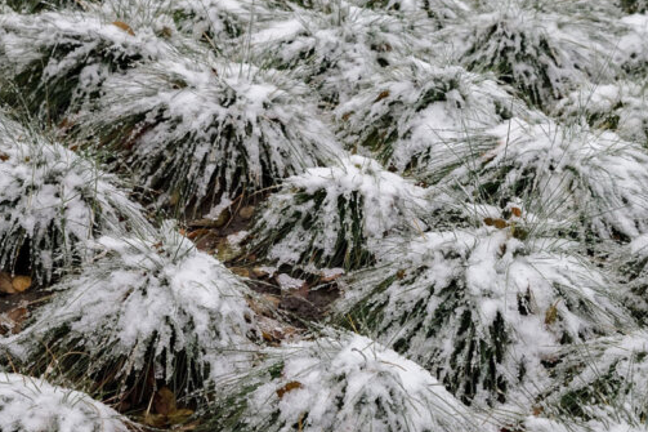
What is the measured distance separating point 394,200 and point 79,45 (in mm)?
1614

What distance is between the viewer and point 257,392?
237cm

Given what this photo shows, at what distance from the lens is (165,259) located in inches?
105

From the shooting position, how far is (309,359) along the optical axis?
7.89ft

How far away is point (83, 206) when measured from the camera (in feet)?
9.72

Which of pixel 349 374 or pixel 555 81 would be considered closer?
pixel 349 374

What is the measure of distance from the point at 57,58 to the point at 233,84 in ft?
2.77

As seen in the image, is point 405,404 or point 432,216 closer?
point 405,404

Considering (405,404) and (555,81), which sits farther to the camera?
(555,81)

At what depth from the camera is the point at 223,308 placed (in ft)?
8.57

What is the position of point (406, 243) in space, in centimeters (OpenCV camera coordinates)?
(28, 9, 282)

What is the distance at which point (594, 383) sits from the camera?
7.88 feet

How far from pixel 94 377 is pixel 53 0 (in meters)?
2.25

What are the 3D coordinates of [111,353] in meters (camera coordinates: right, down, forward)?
(-0.62, 0.40, 2.50)

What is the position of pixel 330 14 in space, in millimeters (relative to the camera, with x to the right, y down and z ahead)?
(32, -972, 3977)

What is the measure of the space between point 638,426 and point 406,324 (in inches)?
29.1

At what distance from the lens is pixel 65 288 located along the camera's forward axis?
108 inches

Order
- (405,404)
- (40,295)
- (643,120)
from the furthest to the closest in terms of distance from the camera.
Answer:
(643,120)
(40,295)
(405,404)

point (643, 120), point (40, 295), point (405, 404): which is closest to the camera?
point (405, 404)

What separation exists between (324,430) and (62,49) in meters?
2.24

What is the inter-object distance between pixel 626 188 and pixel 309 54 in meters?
1.54

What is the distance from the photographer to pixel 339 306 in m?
2.77

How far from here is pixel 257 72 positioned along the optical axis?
11.3 feet
